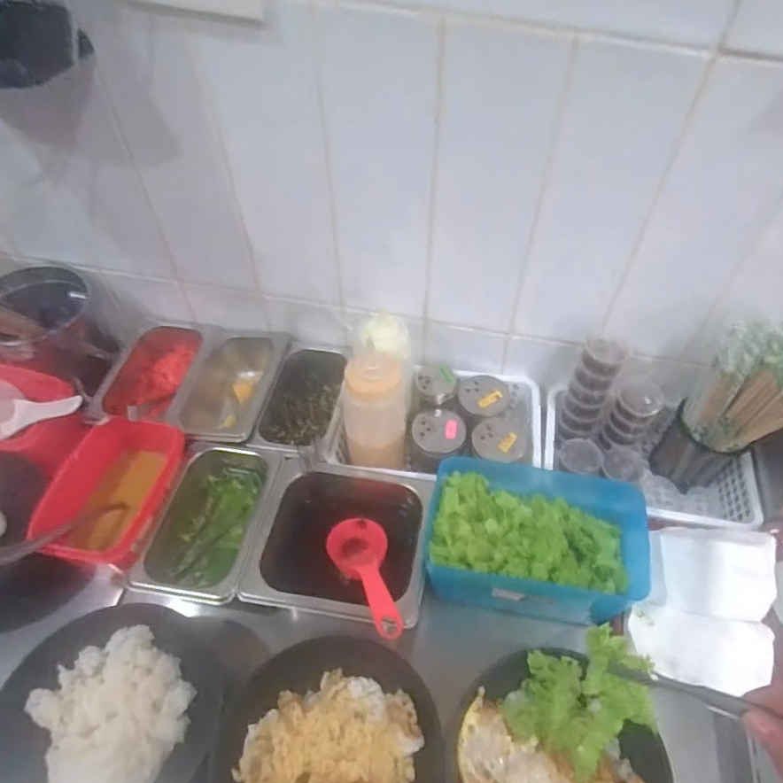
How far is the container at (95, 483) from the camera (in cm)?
58.6
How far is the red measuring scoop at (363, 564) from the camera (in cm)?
56.1
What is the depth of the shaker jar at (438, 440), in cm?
65.5
